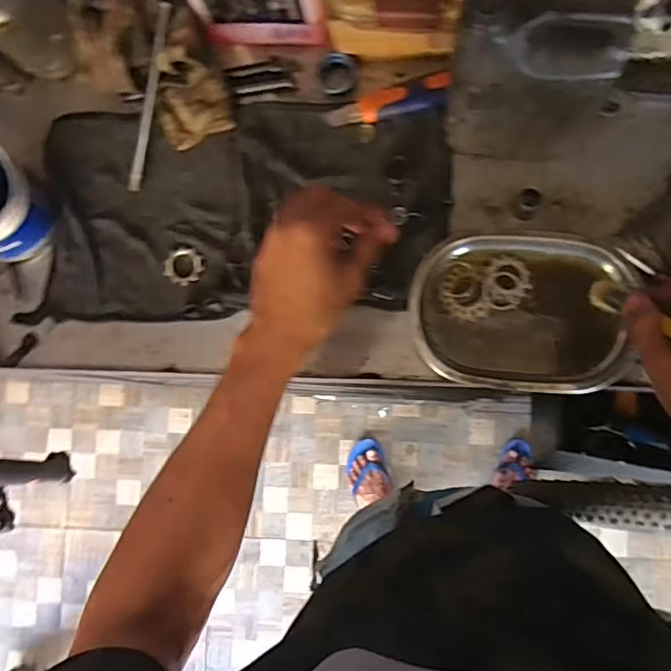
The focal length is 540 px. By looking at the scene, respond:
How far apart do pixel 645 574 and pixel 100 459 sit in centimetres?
143.4

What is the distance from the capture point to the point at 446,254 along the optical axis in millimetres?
535

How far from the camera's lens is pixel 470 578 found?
31.5 centimetres

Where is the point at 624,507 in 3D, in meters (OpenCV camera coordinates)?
(0.408, 0.242, 0.708)

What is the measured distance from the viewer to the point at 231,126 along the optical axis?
0.608 metres

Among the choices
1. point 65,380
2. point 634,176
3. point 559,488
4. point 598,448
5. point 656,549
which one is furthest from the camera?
point 65,380

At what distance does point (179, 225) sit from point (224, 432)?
29.2 cm

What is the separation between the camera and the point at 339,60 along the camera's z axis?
0.589 m

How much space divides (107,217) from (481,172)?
1.297 feet

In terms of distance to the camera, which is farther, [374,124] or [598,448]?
[598,448]

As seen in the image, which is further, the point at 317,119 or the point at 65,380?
the point at 65,380

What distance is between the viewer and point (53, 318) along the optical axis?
2.025ft

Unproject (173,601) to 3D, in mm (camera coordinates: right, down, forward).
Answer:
(-108, 179, 362)

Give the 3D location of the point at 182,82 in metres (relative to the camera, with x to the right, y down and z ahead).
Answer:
(-0.149, -0.250, 0.596)

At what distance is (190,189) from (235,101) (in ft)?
0.341

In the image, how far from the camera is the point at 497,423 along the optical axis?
4.195 ft

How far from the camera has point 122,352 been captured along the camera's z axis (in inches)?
23.89

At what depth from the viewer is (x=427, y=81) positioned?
56.7cm

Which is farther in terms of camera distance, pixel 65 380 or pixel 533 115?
pixel 65 380

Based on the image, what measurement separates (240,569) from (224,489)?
110.3 cm

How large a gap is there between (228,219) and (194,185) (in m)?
0.051

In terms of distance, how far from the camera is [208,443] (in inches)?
15.55

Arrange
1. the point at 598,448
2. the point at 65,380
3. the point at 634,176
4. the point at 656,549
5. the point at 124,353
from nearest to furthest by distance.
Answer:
the point at 634,176 → the point at 124,353 → the point at 598,448 → the point at 656,549 → the point at 65,380
